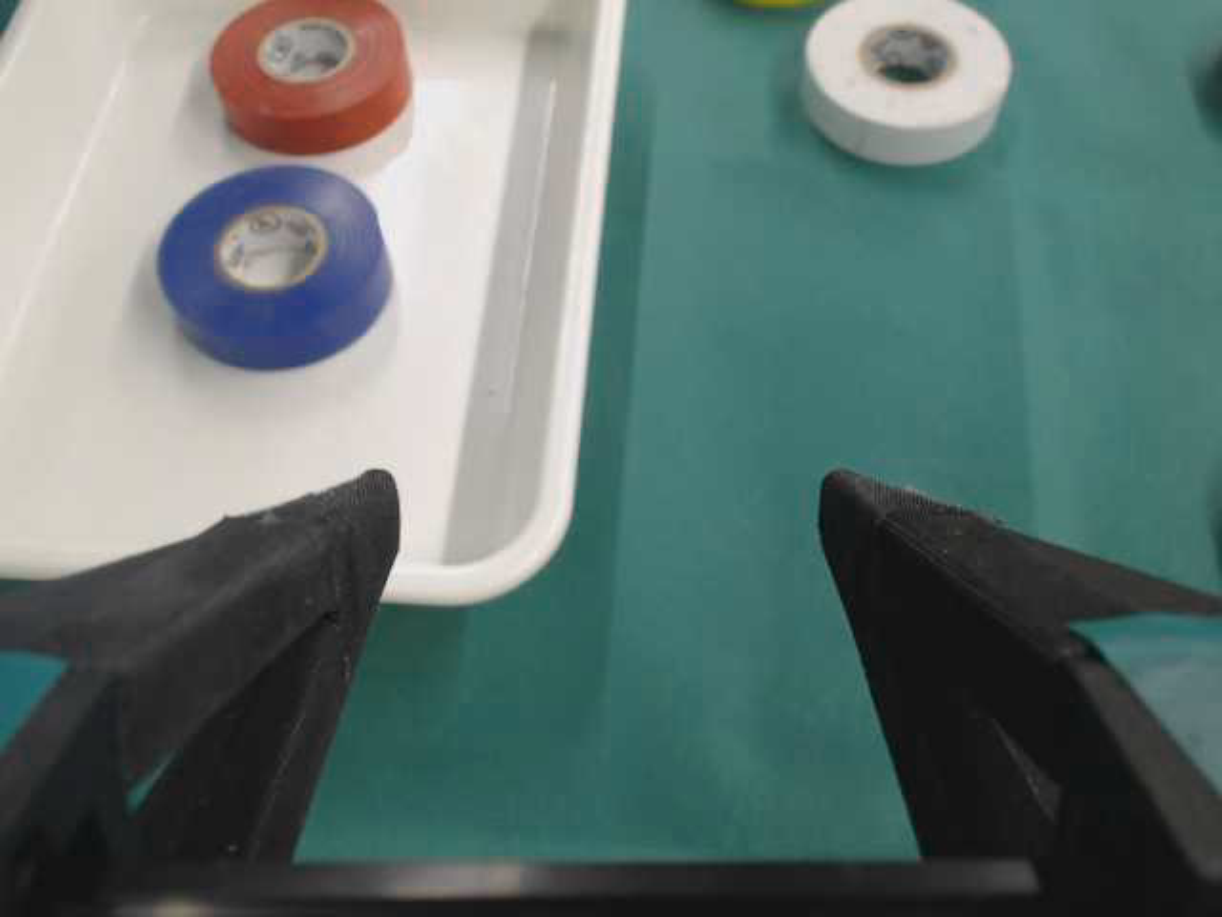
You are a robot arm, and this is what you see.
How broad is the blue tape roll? Around 7.2 centimeters across.
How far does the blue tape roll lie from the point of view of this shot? Maybe 41.9 centimeters.
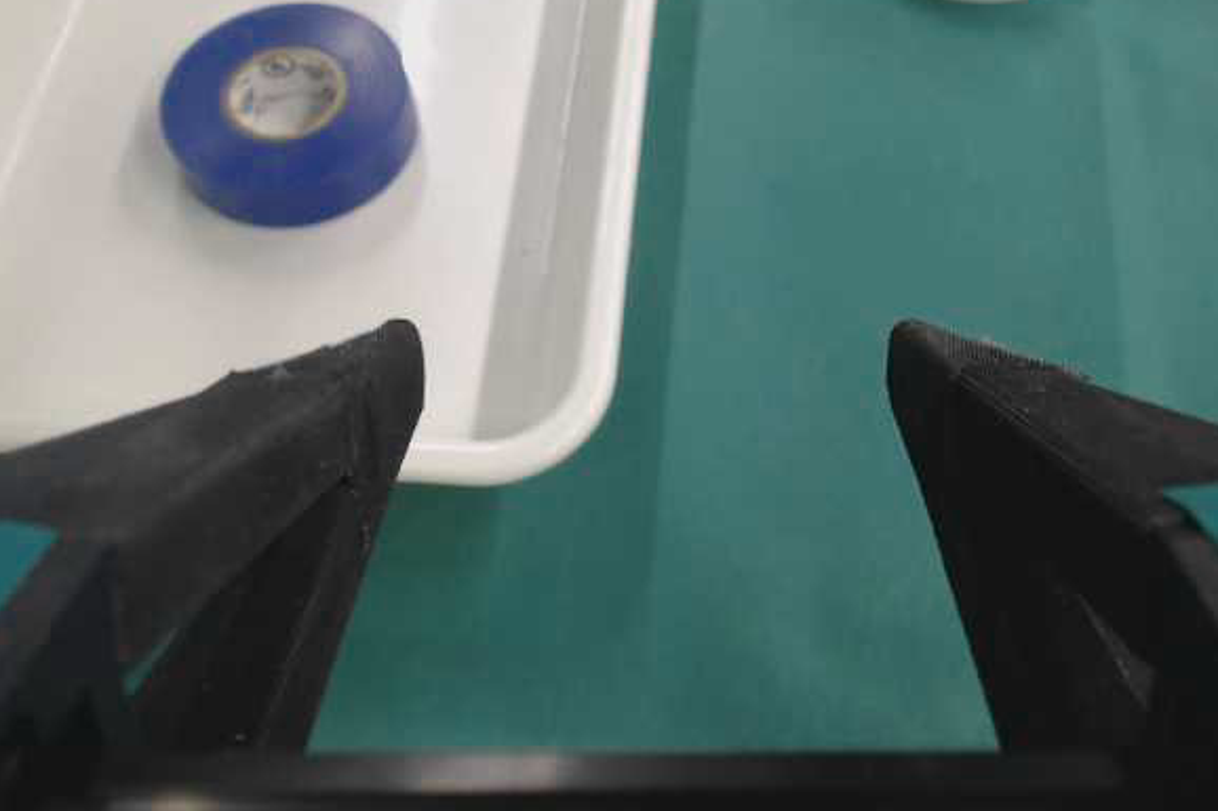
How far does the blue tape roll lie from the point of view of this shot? Maybe 41.5 centimeters.
